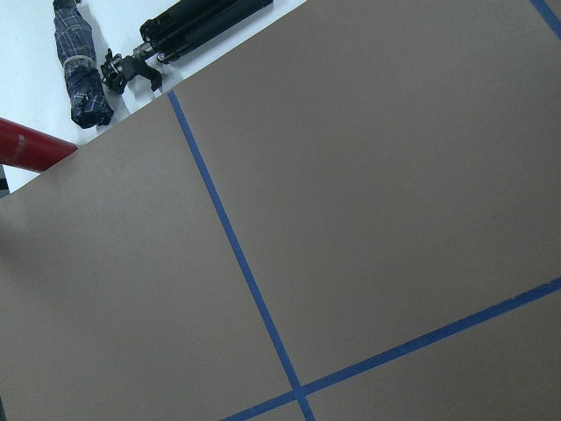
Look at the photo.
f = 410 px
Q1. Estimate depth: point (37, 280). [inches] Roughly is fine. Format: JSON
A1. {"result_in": 22}

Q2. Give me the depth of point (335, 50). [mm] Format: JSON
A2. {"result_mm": 471}

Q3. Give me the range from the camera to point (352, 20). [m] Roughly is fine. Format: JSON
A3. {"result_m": 0.47}

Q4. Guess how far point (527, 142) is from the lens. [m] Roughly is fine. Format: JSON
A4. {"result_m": 0.40}

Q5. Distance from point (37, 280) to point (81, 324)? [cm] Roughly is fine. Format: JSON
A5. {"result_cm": 10}

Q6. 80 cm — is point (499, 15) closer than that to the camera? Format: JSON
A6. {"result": true}

